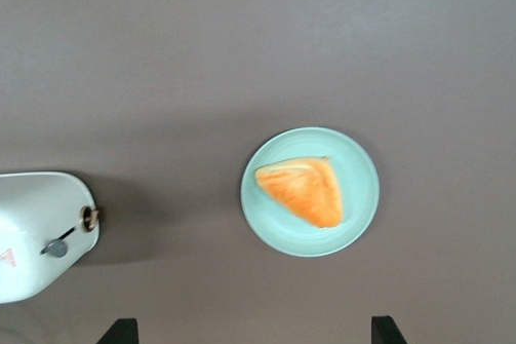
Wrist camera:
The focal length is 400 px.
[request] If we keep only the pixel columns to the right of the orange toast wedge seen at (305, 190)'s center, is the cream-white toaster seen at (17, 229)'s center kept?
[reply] no
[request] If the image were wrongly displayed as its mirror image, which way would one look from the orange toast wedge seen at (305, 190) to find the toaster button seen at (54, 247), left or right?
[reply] right
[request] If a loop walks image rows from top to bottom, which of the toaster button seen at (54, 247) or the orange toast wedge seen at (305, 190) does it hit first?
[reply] the orange toast wedge
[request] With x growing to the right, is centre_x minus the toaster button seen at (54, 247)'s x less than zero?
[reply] no
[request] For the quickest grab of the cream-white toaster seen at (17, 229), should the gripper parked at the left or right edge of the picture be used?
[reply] left
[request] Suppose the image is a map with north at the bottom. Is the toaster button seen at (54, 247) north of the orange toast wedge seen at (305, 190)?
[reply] yes
